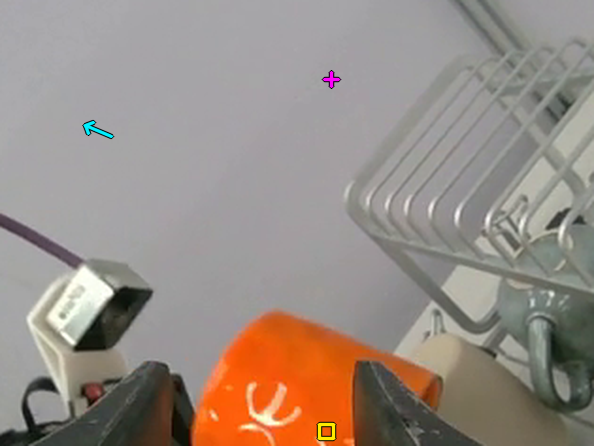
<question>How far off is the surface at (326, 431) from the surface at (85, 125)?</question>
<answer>About 55 cm</answer>
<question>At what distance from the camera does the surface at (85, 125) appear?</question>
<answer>About 75 cm</answer>
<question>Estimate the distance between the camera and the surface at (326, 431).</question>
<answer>About 28 cm</answer>
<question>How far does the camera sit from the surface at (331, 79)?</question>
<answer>About 84 cm</answer>
